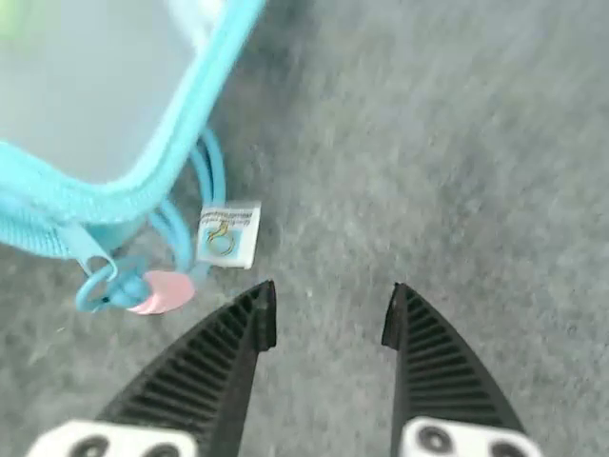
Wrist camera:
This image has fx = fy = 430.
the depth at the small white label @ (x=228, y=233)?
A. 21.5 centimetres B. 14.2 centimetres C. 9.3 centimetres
A. 21.5 centimetres
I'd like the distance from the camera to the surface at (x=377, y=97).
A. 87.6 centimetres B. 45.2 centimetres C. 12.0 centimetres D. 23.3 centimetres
D. 23.3 centimetres
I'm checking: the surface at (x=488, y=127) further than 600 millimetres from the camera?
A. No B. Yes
A. No
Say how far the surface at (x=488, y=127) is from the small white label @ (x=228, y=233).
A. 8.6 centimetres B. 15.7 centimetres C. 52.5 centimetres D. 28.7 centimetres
B. 15.7 centimetres
